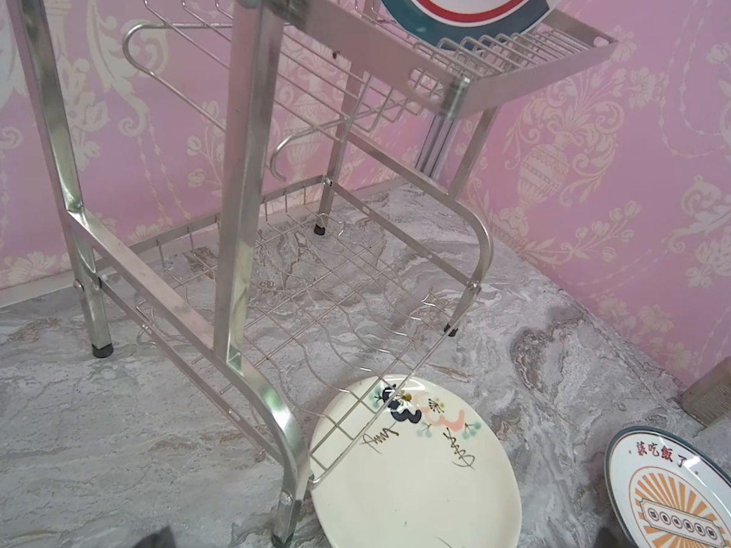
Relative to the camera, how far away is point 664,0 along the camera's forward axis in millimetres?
575

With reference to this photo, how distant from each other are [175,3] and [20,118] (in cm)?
15.9

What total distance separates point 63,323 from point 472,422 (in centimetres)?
40.7

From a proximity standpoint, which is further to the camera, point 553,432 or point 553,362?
point 553,362

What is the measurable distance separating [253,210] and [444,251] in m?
0.511

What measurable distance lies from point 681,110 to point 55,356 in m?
0.791

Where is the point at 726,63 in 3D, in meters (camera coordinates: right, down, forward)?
(0.464, -0.249, 0.548)

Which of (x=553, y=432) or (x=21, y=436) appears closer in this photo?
(x=21, y=436)

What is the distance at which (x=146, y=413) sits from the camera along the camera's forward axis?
0.367m

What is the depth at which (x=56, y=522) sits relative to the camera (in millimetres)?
295

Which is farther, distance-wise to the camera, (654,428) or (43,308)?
(654,428)

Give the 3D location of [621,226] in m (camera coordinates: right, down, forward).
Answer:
(0.412, -0.070, 0.676)

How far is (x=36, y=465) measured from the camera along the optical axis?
0.318 metres

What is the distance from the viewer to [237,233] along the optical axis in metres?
0.208

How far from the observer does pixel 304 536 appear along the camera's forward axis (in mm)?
330

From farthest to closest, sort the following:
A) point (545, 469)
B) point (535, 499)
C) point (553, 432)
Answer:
point (553, 432) > point (545, 469) > point (535, 499)

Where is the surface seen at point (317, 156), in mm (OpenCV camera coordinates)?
(-69, -159, 648)

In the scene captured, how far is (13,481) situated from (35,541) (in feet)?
0.155

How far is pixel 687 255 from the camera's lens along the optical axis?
0.625 m

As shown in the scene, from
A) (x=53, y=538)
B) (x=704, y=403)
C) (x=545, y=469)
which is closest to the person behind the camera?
(x=53, y=538)

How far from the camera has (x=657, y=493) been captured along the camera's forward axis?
0.448 meters

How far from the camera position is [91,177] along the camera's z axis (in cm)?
43.9

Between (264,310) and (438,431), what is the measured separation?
228 millimetres
